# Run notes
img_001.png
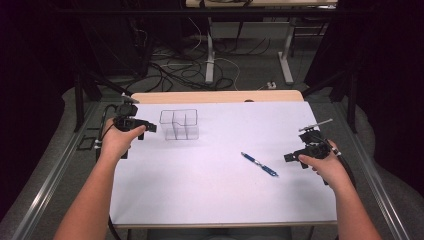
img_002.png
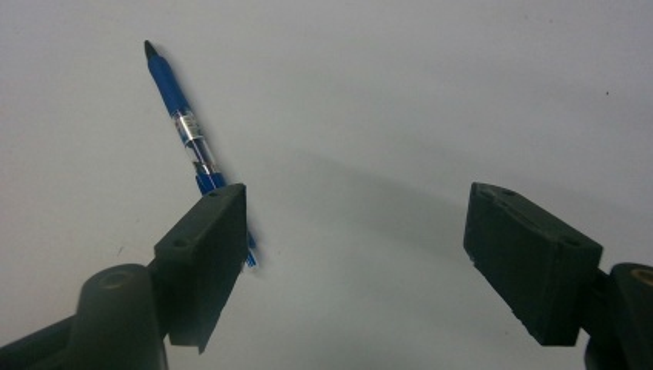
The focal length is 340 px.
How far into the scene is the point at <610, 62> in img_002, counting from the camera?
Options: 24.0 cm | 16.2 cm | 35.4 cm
16.2 cm
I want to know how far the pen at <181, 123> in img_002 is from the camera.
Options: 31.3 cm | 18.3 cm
18.3 cm
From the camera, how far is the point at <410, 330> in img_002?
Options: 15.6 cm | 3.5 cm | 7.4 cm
15.6 cm
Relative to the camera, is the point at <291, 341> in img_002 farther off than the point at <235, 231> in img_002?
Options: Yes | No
Yes
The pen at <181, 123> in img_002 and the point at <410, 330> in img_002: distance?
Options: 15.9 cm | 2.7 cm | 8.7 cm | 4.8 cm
15.9 cm
